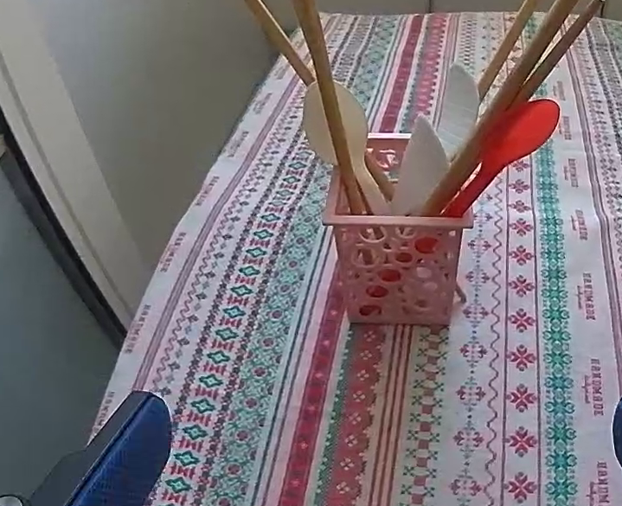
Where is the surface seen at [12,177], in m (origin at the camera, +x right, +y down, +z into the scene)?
(-0.238, -0.056, 0.371)

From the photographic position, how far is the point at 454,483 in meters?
0.271

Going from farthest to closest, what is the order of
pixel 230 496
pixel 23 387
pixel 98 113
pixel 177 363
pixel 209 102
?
pixel 209 102, pixel 98 113, pixel 23 387, pixel 177 363, pixel 230 496

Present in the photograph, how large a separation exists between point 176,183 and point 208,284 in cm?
54.3

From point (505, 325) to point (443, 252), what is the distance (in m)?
0.086

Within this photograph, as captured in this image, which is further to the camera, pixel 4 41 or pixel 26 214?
pixel 26 214

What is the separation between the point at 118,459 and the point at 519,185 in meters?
0.411

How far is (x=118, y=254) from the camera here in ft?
1.663

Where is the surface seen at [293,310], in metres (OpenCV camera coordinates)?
(-0.012, 0.039, 0.365)

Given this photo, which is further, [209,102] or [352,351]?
[209,102]

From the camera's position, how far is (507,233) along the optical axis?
1.263 feet

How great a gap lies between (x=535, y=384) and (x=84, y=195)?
393 mm

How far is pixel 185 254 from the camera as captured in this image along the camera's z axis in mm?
412

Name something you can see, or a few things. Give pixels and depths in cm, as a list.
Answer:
- pink basket (400, 270): 30.3 cm
- patterned tablecloth (565, 413): 28.6 cm
- red spoon (513, 144): 23.4 cm

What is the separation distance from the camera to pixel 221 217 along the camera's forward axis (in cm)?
43.5

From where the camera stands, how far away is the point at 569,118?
1.574 ft

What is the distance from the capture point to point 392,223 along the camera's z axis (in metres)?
0.270

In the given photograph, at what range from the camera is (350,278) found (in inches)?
12.46
